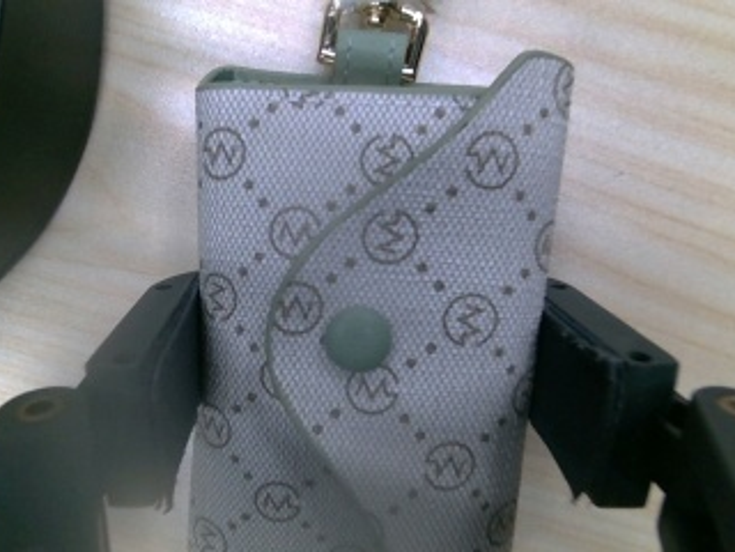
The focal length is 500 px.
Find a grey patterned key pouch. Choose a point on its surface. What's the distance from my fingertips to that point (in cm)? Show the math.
Where the fingertips would meet: at (348, 304), depth ≈ 11.2 cm
Grey patterned key pouch: at (380, 189), depth ≈ 6.5 cm
Forward = object depth − fingertip depth = 6.5 − 11.2 = -4.7 cm
Right of the fingertips ≈ 0.0 cm
Down from the fingertips ≈ -1.8 cm
Total distance = √(forward² + right² + down²) = √((-4.7)² + 0.0² + (-1.8)²) = 5.0 cm
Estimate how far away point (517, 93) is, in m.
0.06
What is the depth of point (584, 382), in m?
0.07
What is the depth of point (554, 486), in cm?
11.1
